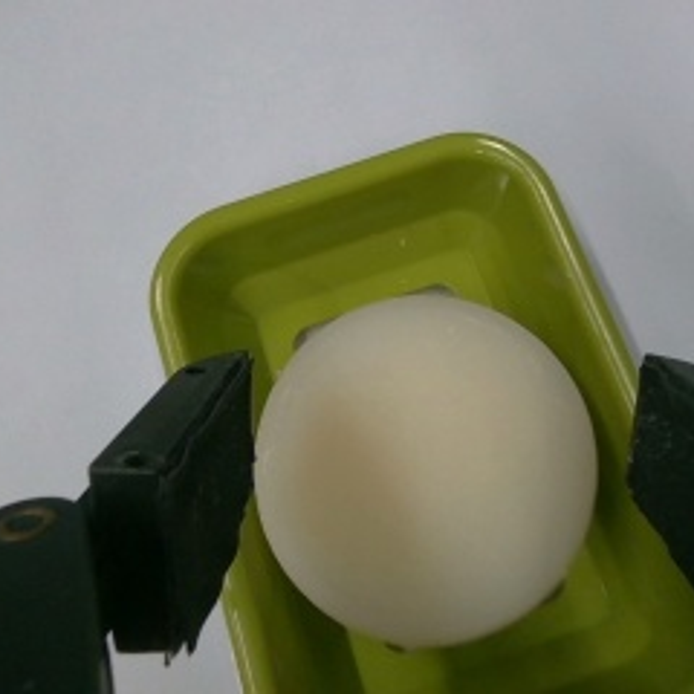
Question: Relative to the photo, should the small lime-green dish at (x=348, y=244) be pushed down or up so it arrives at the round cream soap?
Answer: down

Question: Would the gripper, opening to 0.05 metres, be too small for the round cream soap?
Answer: yes

